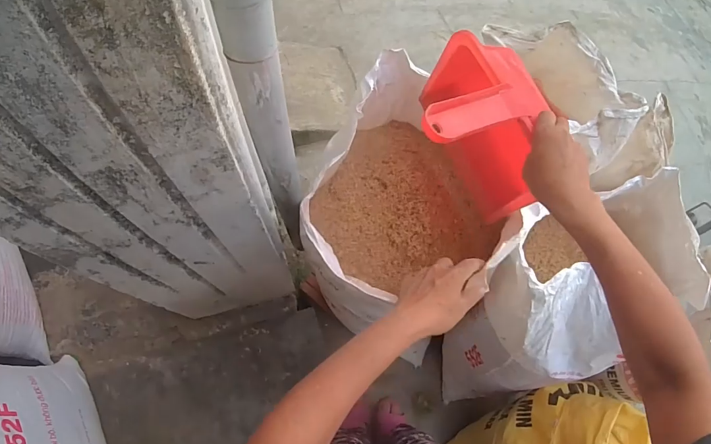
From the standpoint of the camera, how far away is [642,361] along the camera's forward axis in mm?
280

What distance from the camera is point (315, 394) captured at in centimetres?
34.9

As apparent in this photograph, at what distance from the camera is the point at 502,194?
634 millimetres

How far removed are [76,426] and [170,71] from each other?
116.8 centimetres

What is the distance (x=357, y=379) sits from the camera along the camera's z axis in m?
0.366

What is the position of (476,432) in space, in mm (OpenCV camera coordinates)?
(369, 646, 1085)

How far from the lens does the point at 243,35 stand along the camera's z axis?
364 mm

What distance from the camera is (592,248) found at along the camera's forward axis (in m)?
0.331

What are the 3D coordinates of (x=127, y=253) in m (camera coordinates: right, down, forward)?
(-0.365, 0.040, 0.571)

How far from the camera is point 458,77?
523 millimetres

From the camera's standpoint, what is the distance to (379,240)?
26.67 inches

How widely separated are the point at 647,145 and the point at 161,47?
2.976 feet

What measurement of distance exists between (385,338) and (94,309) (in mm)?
1252

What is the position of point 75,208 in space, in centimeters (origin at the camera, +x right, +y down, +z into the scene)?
(-33.5, -2.7, 39.9)

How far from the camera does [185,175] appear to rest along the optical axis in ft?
1.432

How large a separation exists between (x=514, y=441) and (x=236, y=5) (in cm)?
109.3

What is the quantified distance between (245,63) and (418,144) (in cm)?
41.6
